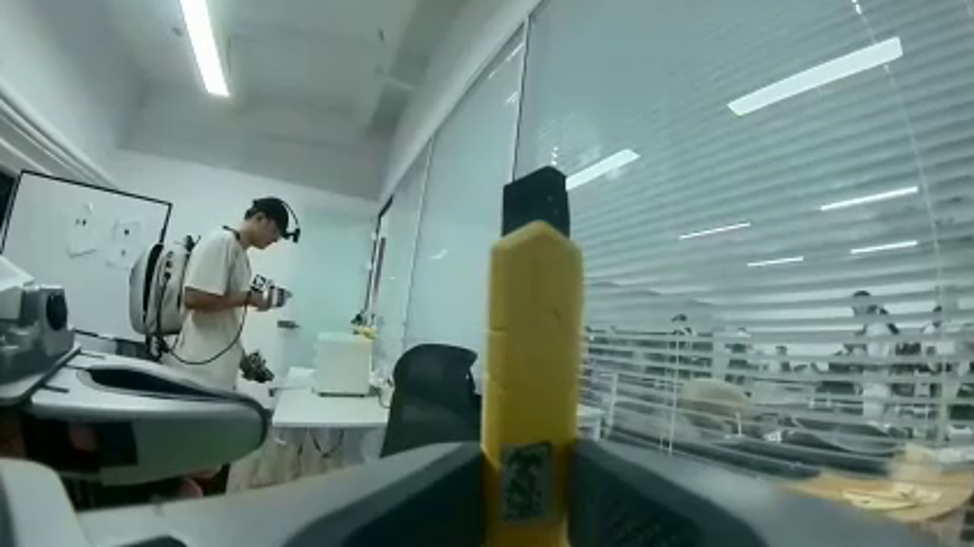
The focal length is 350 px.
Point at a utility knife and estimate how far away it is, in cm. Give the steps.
Position in the image: (534, 425)
Edge pixels: (484, 410), (576, 412)
Span in the image = sqrt((576 - 484)^2 + (412 - 410)^2) = 92 px
Real span ≈ 2.7 cm
Depth = focal length * real span / span in the image = 350 * 2.7 / 92 = 10.3 cm
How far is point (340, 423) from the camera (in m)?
1.071
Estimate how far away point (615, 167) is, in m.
0.685
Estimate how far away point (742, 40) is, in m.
0.457
